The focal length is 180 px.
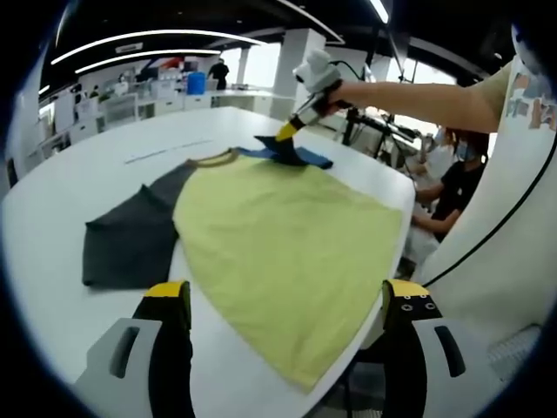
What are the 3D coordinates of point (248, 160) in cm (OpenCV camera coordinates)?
(-8.8, -10.5, 41.8)

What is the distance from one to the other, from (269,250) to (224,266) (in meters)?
0.060

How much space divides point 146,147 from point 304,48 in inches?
169.12

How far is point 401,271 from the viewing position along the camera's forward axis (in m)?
0.735

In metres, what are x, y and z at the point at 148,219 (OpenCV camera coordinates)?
(-0.203, 0.020, 0.218)

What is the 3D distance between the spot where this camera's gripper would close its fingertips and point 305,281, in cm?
8.8

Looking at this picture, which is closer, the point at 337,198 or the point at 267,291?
the point at 267,291

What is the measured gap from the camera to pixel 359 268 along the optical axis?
0.227 meters

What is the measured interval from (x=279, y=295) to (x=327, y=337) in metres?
0.069

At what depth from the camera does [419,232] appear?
0.660 metres

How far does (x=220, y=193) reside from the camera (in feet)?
0.984

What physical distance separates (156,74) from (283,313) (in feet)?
21.203

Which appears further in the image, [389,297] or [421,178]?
[421,178]

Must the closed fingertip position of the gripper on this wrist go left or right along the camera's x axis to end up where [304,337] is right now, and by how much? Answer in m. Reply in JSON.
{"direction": "right", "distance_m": 0.020}

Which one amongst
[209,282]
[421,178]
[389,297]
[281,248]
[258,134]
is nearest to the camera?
[389,297]

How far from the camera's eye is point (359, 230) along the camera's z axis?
0.953 ft

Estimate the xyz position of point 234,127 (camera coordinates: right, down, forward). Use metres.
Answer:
(-0.201, -0.305, 0.660)

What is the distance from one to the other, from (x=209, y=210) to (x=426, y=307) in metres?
0.277

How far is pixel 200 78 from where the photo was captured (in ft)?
6.378

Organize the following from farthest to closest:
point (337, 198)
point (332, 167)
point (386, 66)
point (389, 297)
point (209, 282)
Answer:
point (386, 66) → point (332, 167) → point (337, 198) → point (209, 282) → point (389, 297)

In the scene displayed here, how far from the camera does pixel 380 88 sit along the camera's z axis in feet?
0.810

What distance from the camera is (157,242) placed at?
7.58 inches

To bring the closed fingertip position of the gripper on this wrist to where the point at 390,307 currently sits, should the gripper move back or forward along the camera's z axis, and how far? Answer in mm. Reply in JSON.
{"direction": "back", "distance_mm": 49}

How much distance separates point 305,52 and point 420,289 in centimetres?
456.0

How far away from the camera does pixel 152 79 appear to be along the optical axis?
11.166ft

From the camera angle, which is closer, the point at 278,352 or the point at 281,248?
the point at 278,352

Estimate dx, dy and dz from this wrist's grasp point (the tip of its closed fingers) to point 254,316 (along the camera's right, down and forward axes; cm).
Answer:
(-2.8, 5.8, 3.1)
